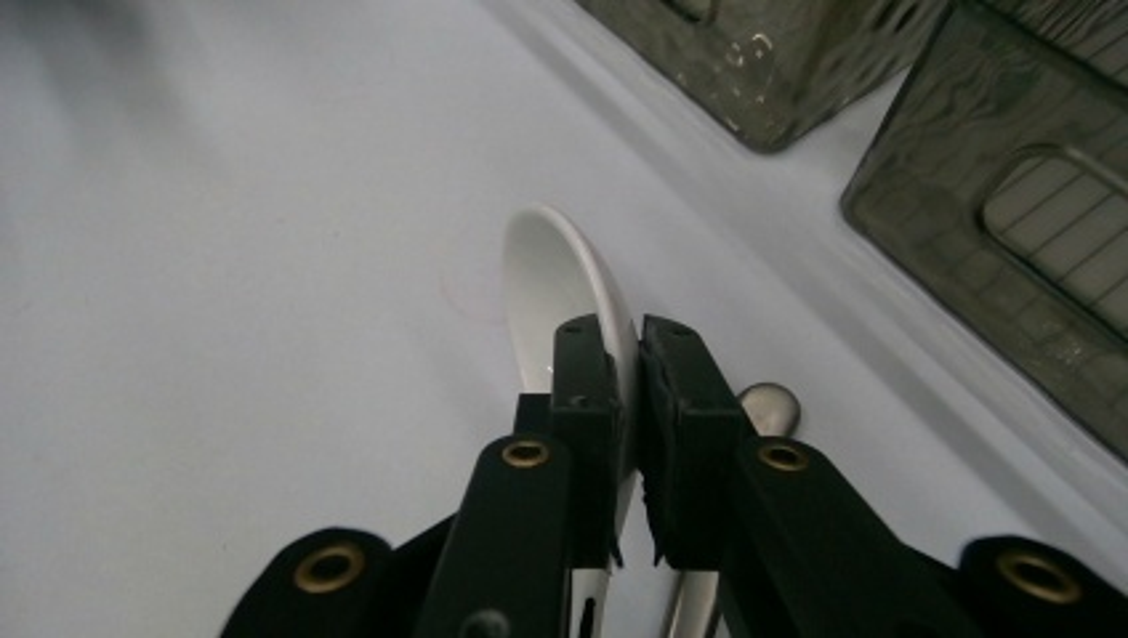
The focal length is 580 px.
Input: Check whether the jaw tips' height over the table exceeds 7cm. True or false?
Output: false
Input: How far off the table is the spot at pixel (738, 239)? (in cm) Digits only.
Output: 0.0
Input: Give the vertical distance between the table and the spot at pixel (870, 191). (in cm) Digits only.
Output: 1.7
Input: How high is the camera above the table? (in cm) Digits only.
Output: 15.9
